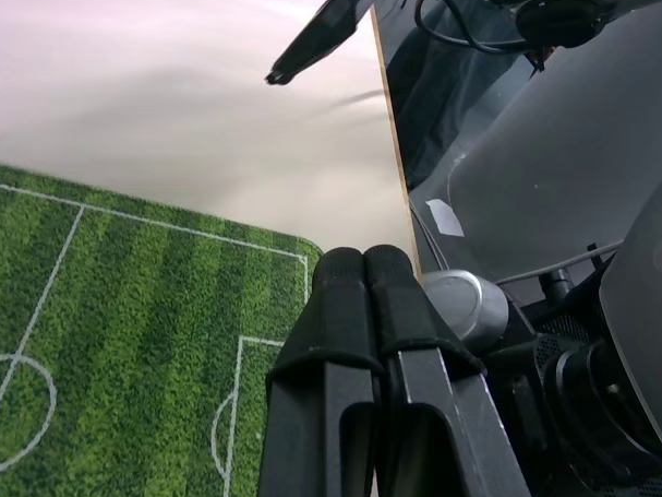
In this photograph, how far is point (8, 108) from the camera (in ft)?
0.670

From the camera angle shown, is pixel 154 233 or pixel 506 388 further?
pixel 506 388

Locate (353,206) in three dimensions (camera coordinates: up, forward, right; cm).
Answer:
(2.4, 24.9, 1.3)

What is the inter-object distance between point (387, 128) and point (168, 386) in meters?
0.228

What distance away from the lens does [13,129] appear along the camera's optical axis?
0.198 metres

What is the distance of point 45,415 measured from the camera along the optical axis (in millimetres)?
137

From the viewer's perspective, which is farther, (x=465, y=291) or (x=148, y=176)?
(x=465, y=291)

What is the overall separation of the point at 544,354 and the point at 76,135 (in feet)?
1.128

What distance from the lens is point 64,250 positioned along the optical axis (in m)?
0.171

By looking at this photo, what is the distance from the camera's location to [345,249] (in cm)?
9.7

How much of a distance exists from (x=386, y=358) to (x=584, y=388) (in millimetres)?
281

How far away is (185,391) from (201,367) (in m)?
0.010

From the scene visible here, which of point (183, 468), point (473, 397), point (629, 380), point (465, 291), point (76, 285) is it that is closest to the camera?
point (473, 397)

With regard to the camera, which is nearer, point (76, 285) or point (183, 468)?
point (183, 468)

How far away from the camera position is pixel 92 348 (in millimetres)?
153

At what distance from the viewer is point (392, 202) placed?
263 millimetres

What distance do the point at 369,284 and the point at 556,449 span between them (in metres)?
0.292

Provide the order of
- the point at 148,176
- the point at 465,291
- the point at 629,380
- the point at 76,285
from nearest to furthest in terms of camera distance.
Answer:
1. the point at 76,285
2. the point at 148,176
3. the point at 629,380
4. the point at 465,291

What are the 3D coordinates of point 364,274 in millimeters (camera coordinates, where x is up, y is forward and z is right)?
(-5, 89, 7)

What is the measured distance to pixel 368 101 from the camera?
0.321 meters

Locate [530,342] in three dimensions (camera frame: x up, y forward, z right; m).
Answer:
(-0.075, 0.344, 0.159)

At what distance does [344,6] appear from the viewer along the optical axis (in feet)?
0.771

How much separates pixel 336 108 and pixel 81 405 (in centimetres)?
23.5
